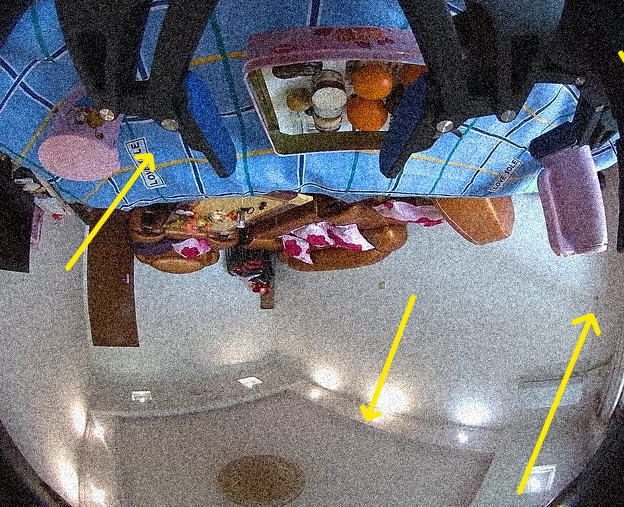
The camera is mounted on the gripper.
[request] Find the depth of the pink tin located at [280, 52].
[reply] 0.14 m
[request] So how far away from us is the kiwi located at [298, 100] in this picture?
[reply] 0.22 m
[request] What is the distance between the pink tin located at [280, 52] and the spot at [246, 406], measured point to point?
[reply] 3.96 m
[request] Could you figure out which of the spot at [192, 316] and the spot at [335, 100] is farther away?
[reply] the spot at [192, 316]
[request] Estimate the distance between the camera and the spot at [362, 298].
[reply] 2.93 m
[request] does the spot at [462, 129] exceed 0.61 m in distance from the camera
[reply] no
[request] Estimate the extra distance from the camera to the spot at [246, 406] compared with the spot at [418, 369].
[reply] 0.66 m
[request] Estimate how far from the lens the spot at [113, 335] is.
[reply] 2.68 m
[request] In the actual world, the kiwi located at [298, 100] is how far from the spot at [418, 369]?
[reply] 2.88 m
